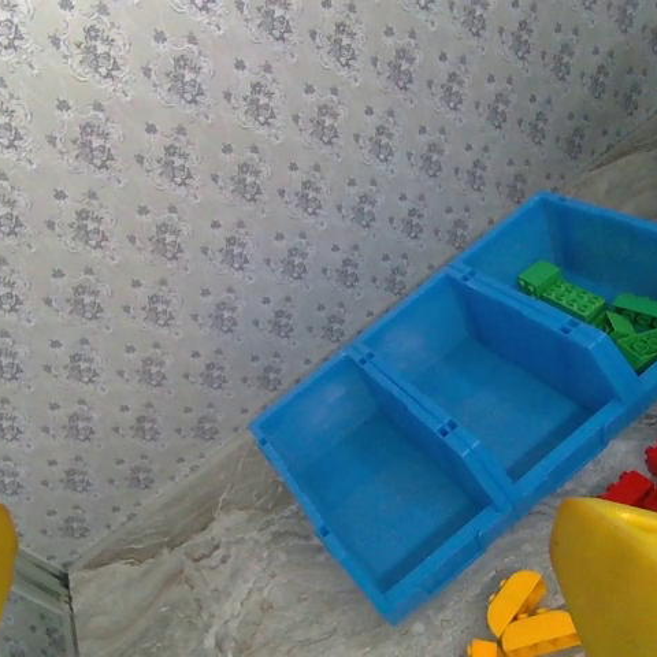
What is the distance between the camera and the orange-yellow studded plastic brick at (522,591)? Its depth is about 0.450 meters.
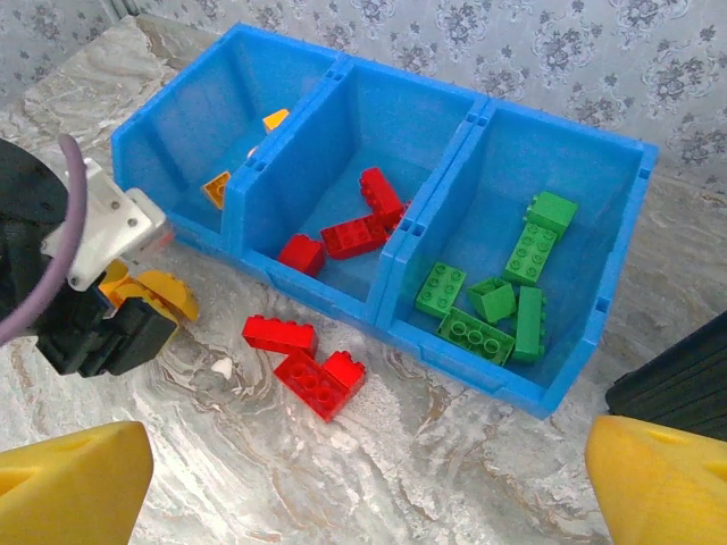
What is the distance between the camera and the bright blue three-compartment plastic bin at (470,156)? Its depth is about 0.384 meters.
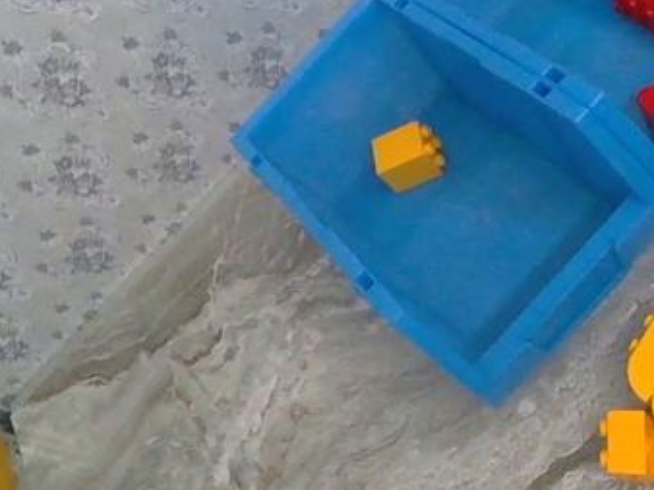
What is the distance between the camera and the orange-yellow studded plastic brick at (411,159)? Its depth is about 0.541 meters.
